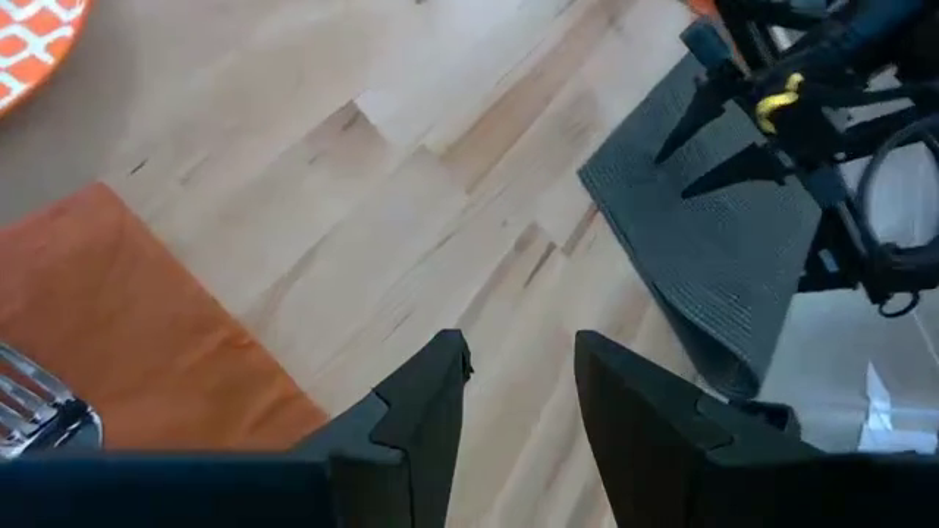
(1) Give the pixel coordinates of a napkin. Don't guess: give 'skip' if it isn't shown.
Solution: 132,338
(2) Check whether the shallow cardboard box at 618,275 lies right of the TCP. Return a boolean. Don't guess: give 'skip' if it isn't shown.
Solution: skip
